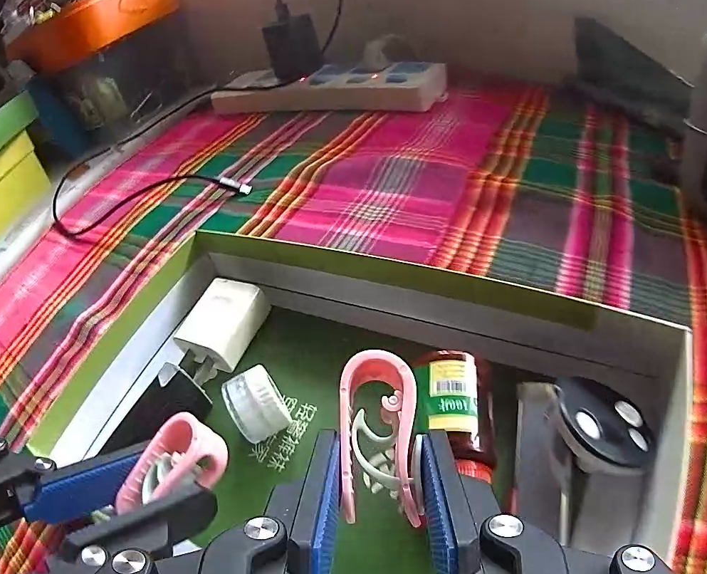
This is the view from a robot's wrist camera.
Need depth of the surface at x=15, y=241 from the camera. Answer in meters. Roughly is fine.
0.40 meters
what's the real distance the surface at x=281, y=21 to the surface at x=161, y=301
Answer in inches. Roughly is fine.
13 inches
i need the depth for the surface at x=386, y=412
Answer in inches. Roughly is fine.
5 inches
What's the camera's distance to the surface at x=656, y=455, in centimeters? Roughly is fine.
12 centimeters
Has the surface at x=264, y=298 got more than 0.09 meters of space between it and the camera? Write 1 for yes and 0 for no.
1
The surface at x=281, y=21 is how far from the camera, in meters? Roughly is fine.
0.39 meters
